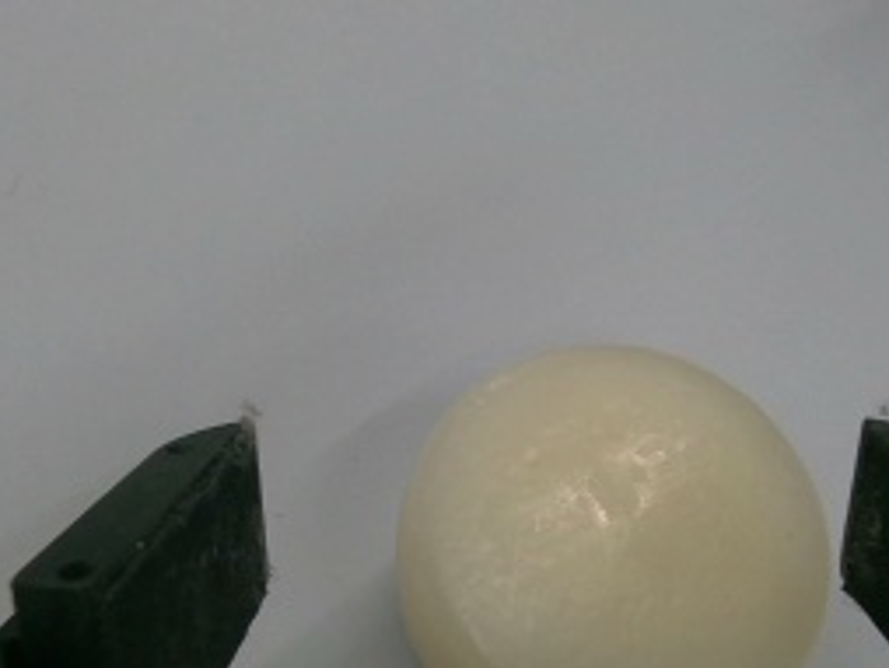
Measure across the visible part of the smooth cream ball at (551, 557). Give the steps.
Real size ≈ 5.8 cm
Edge pixels: (400, 557), (827, 557)
Size in pixels = 827 - 400 = 427 px
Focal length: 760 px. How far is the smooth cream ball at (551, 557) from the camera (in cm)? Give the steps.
Depth = focal length · real size / size in pixels = 760 · 5.8 / 427 = 10.3 cm
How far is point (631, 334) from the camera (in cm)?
17.0
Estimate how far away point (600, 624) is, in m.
0.10
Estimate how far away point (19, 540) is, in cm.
14.0
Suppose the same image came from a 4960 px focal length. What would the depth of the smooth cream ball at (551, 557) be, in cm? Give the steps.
Depth = focal length · real size / size in pixels = 4960 · 5.8 / 427 = 67.4 cm
